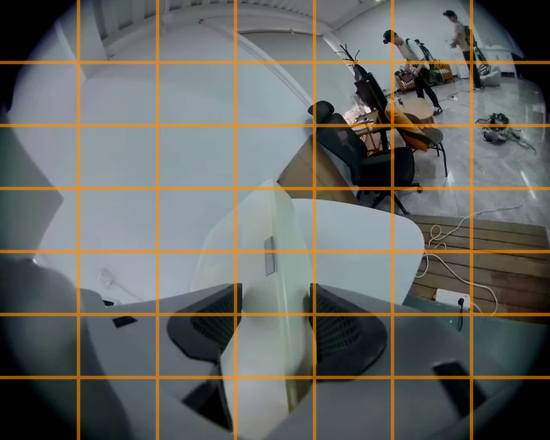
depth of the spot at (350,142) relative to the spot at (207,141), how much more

360 mm

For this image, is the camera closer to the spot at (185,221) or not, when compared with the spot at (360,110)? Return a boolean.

true

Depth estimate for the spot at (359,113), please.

1488 mm

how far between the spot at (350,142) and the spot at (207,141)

1113 mm

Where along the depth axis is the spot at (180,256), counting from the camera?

555 mm

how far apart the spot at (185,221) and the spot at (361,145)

1499 mm

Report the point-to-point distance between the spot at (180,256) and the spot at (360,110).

2824 mm

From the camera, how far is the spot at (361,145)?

999 mm

